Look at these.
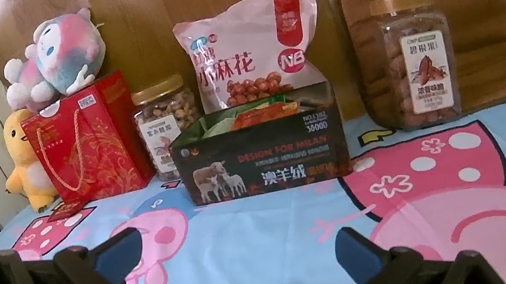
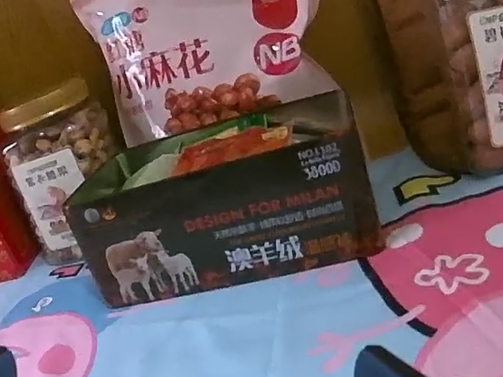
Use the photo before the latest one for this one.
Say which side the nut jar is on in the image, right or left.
right
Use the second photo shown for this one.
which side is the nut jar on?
right
